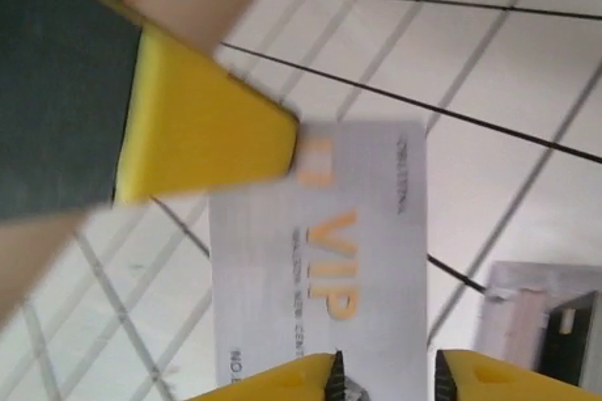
[INFO] jaw alignment to the pale credit card at (319, 248): Left 17 mm, up 2 mm
[INFO] the pale credit card at (319, 248) camera distance: 128 mm
